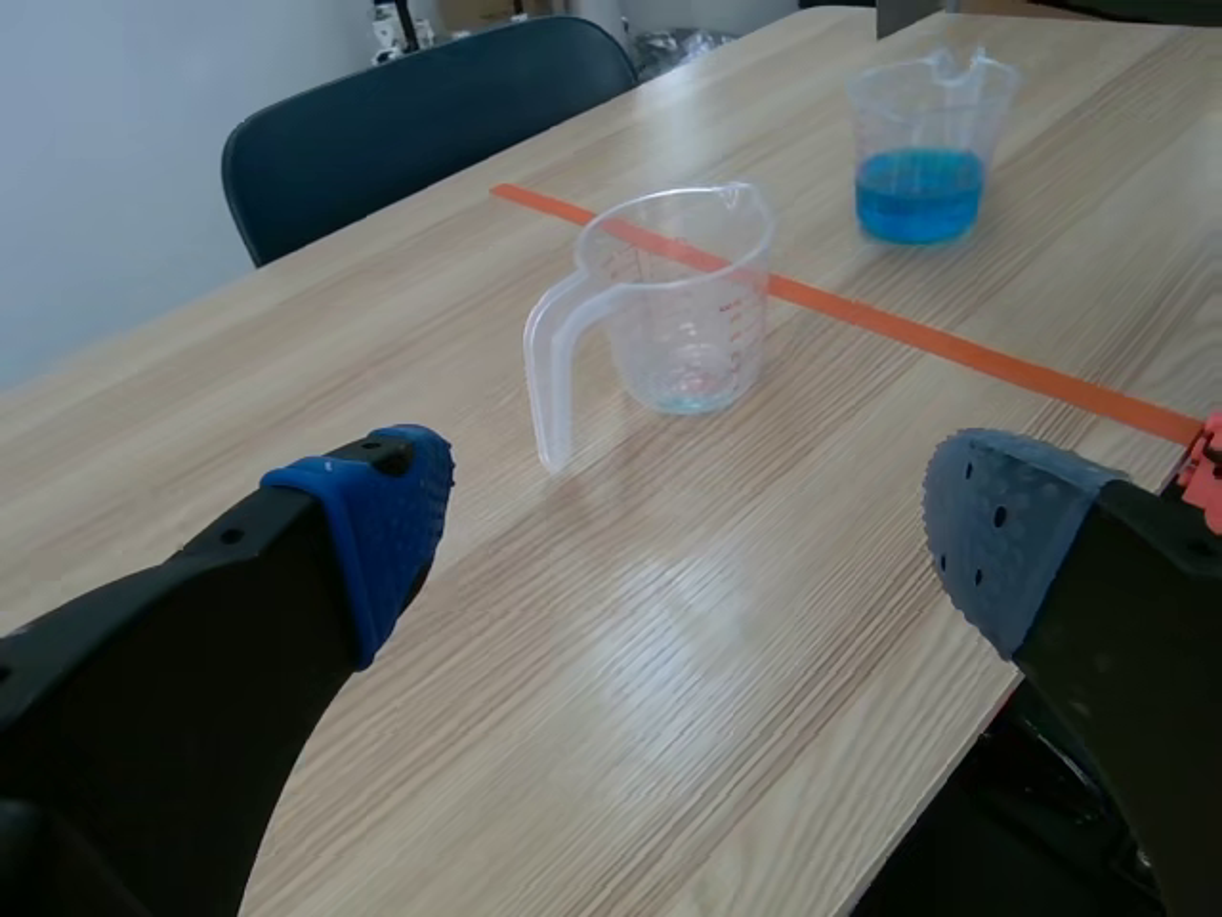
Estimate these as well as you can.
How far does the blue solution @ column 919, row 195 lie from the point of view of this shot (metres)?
Close to 0.451m.
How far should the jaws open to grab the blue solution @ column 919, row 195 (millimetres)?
Something like 73mm.
